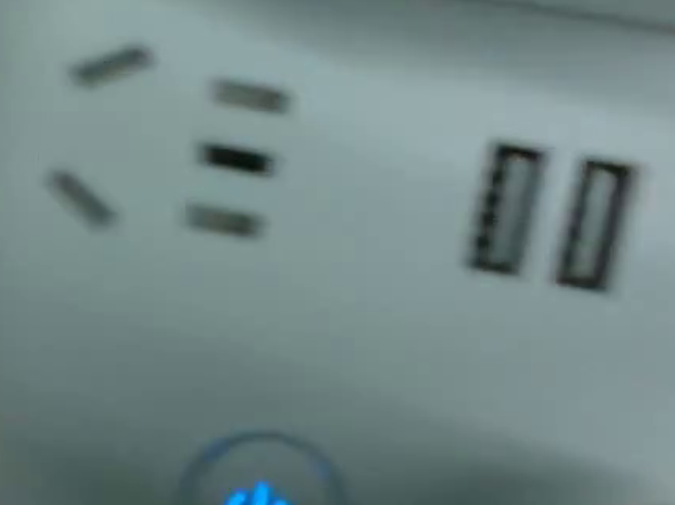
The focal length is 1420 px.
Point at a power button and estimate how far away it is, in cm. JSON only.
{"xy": [266, 496], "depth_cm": 14.0}
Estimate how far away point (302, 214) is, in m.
0.14
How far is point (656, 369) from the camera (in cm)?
13.8
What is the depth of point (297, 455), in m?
0.14
